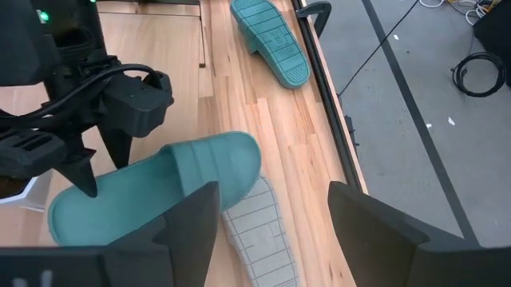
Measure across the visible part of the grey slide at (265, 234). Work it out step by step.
Actual span ≈ 9.4 cm
Opposite edges: (232, 245), (285, 229)
Span in pixels = sqrt((285 - 232)^2 + (245 - 229)^2) = 55 px
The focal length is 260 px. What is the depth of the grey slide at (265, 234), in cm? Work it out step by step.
Distance from the camera = focal length * actual span / span in pixels = 260 * 9.4 / 55 = 44.4 cm
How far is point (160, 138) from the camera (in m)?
0.39
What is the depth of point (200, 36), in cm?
47.1
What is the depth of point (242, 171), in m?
0.35
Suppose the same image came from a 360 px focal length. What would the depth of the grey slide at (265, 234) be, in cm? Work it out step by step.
Distance from the camera = focal length * actual span / span in pixels = 360 * 9.4 / 55 = 61.5 cm
